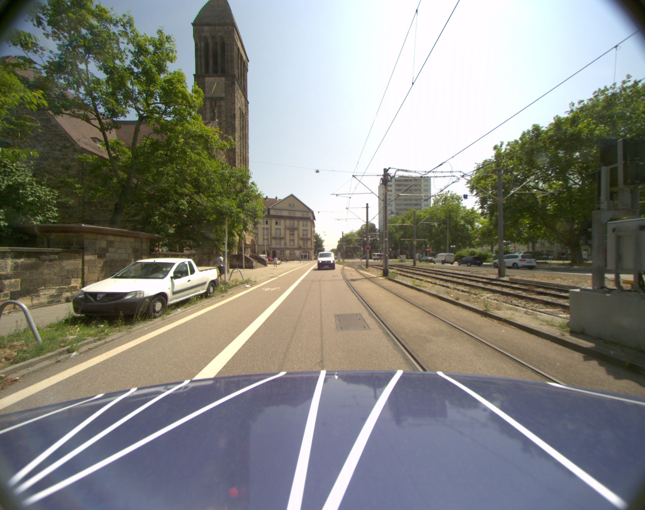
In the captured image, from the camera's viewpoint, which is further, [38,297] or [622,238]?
[38,297]

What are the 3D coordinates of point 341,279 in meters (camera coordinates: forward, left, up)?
(14.94, -1.15, -1.43)

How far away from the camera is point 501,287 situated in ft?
38.8

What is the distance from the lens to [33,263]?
6.58 m

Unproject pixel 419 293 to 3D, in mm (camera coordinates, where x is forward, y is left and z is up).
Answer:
(8846, -3755, -1411)

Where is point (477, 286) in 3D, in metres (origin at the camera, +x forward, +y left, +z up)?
(12.82, -8.72, -1.62)

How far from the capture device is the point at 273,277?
18330mm

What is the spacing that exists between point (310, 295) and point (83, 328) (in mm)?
6620

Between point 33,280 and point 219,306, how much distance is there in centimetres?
511

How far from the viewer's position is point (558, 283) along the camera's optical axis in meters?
11.7

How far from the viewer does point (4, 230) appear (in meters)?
7.32

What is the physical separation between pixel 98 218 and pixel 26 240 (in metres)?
15.2

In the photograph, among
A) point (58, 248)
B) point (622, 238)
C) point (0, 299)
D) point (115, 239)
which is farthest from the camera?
point (115, 239)

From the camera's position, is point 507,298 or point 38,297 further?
point 507,298

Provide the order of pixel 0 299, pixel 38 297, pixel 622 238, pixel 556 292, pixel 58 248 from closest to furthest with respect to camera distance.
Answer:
pixel 622 238 < pixel 0 299 < pixel 38 297 < pixel 58 248 < pixel 556 292

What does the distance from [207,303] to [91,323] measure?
3064 mm

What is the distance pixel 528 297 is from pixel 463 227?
74874 mm

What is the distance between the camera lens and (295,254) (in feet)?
250

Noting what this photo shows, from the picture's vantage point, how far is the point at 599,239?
11.7 feet

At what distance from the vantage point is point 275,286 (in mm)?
12788

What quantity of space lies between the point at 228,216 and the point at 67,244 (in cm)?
539

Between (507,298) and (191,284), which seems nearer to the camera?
(191,284)

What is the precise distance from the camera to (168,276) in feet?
25.0
